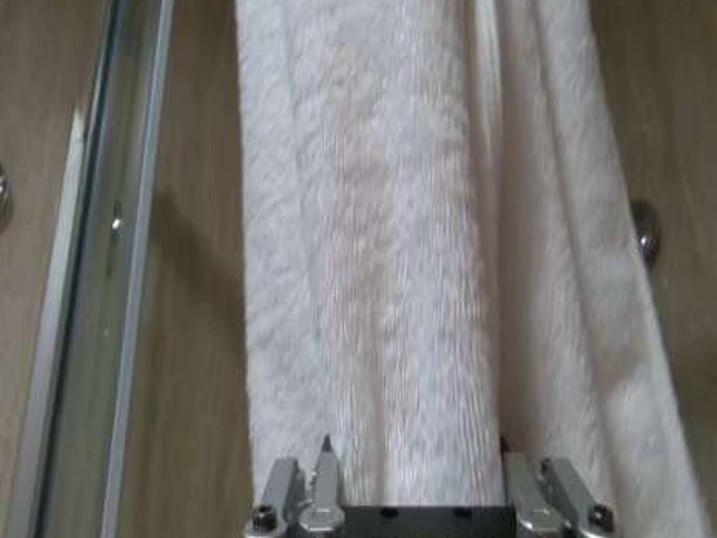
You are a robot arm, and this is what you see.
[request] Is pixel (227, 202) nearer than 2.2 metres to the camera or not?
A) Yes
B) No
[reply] A)
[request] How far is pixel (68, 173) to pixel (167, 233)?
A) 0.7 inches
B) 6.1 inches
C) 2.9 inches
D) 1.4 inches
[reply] B)
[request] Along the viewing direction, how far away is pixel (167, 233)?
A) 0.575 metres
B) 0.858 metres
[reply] B)
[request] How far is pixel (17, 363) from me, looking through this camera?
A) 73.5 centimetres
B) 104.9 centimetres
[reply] A)
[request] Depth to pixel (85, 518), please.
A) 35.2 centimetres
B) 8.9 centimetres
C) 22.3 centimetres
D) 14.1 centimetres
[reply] A)
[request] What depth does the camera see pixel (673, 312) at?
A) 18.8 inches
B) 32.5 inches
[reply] B)
